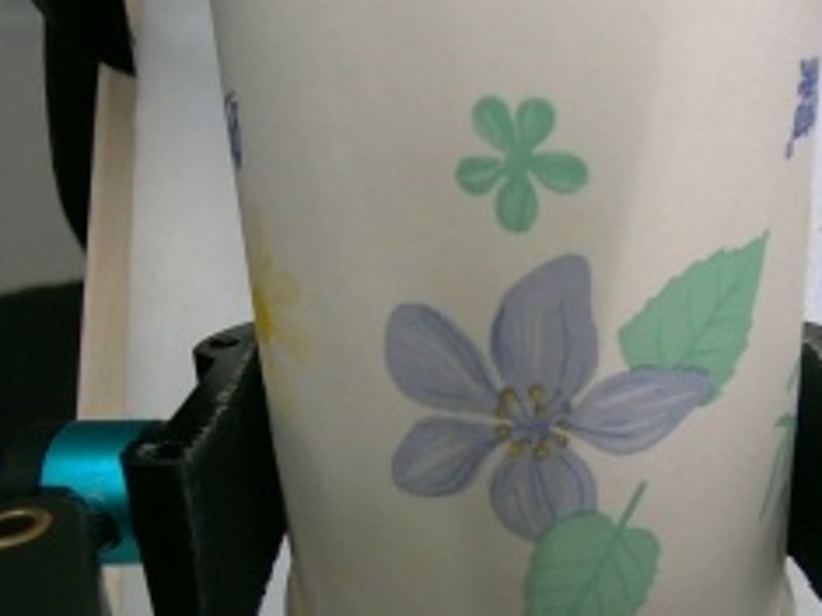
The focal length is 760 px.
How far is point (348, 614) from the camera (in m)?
0.088
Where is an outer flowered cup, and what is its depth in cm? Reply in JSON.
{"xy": [526, 173], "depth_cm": 6.6}
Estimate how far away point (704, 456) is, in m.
0.078
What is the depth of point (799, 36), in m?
0.070
